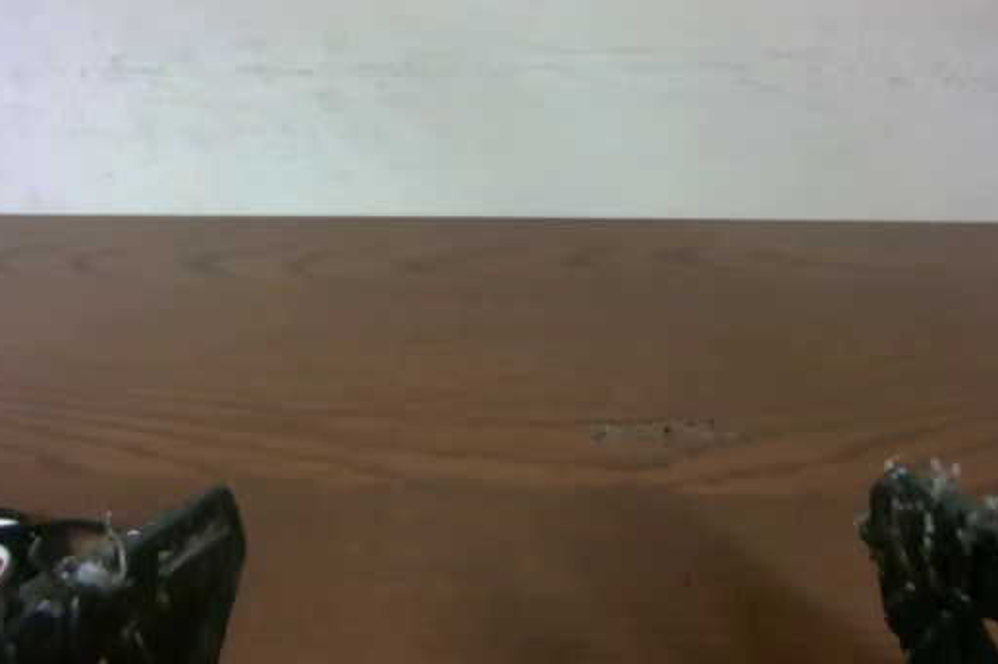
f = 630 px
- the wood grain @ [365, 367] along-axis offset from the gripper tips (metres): 0.284
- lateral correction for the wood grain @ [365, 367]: left
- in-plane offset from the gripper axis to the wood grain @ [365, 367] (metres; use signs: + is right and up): -0.115, -0.130
